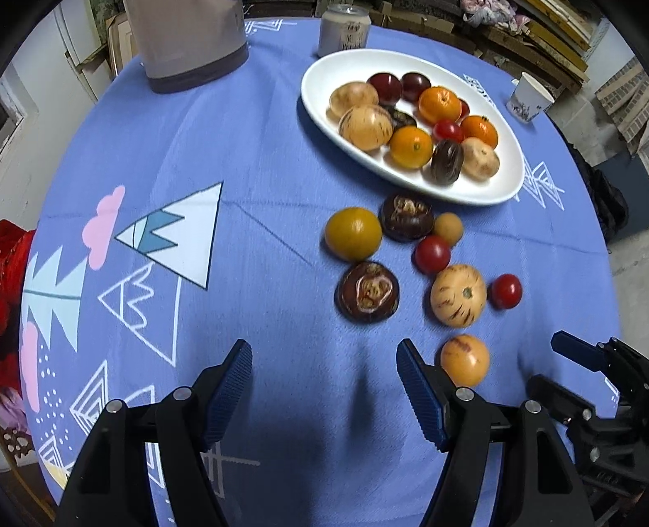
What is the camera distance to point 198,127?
21.7cm

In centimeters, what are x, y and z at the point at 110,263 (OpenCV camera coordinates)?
(-18.7, -0.3, 16.5)

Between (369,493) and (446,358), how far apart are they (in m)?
0.12

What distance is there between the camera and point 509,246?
0.675 ft

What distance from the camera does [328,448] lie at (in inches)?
5.54

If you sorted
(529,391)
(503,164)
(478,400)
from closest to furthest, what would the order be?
(478,400) < (529,391) < (503,164)

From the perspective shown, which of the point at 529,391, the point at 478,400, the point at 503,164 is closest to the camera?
the point at 478,400

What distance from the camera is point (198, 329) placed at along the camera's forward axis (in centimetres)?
15.9

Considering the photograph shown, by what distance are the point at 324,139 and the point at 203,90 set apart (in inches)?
7.32

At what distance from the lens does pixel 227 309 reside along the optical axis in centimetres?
16.5

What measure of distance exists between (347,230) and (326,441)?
0.14m

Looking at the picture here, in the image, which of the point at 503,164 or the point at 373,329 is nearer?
the point at 373,329

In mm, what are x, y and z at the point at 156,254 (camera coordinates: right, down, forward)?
(-134, -9, 172)

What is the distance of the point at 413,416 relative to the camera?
0.15m

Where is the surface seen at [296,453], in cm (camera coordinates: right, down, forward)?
(-1.9, 12.9, 13.8)

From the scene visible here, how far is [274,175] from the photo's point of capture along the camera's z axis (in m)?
0.20

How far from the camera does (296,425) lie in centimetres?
14.5

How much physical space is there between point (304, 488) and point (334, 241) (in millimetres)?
177

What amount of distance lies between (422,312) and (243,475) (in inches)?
7.08

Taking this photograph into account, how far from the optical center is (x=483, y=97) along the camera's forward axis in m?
0.24

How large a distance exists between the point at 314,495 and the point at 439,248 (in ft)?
0.67

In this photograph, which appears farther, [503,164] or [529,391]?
[503,164]

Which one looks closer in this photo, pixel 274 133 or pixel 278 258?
pixel 278 258
